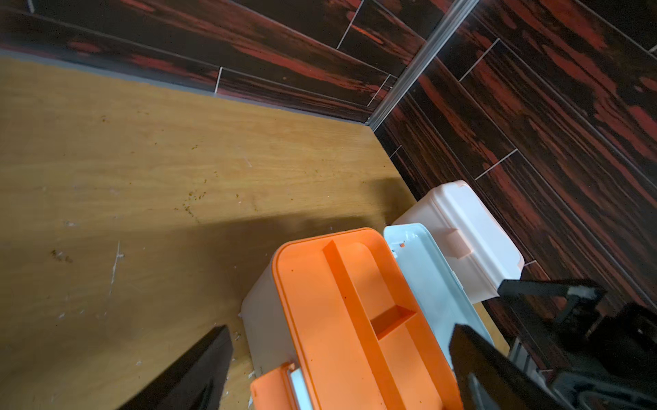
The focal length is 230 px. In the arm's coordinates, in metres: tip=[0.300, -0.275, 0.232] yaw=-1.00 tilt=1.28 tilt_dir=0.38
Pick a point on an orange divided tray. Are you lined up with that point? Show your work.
Orange divided tray: at (373, 362)
Where the gripper would land if lowered vertically: (248, 381)
Offset right in the image ≈ 0.110 m
Offset up in the image ≈ 0.021 m
Image right, in the arm's axes = (cos(yaw), sin(yaw)) = (cos(-1.00), sin(-1.00)) = (0.540, -0.841)
Image up, in the arm's axes = (-sin(yaw), cos(yaw)) = (0.841, 0.540)
Move = offset right * image right + offset up * image up = 0.110 * (0.540, -0.841) + 0.021 * (0.841, 0.540) = (0.077, -0.081) m
New position = tip + move = (0.300, -0.275) + (0.077, -0.081) = (0.377, -0.356) m
Length of the move = sqrt(0.077^2 + (-0.081)^2) = 0.112 m
Lined up (within 0.02 m)? 0.112 >= 0.02, so no
